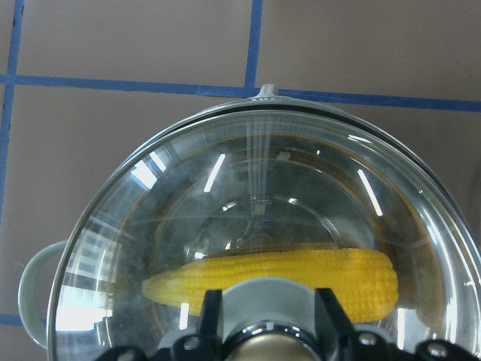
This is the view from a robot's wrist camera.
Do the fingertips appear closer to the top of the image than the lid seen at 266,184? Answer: No
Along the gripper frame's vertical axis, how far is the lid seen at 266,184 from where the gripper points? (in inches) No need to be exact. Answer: 2 inches up
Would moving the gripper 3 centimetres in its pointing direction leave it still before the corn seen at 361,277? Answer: Yes
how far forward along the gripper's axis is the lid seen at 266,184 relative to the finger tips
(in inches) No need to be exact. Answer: Around 5 inches
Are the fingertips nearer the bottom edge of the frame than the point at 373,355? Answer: No
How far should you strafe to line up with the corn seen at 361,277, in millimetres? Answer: 67 millimetres right
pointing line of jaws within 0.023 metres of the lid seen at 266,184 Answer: No
